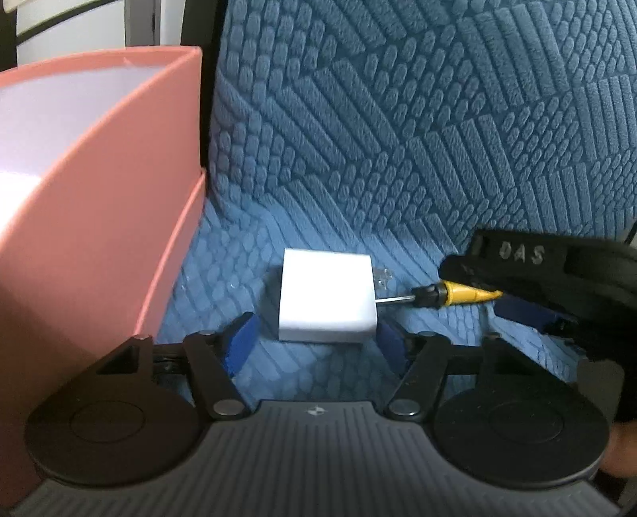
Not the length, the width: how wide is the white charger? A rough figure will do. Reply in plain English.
2 in wide.
